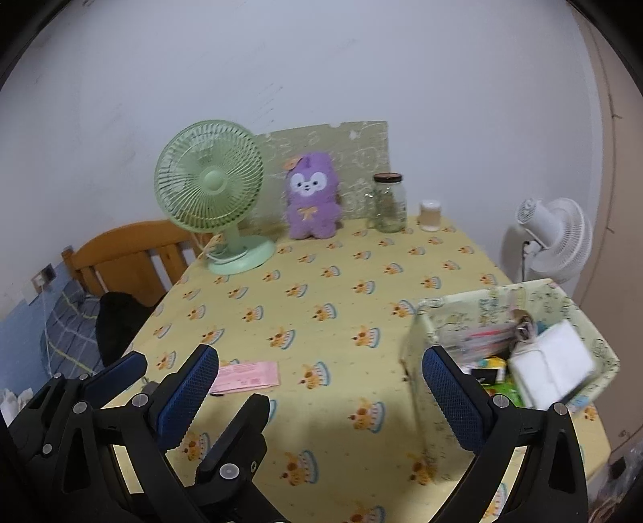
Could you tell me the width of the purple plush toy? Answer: Around 11.9cm
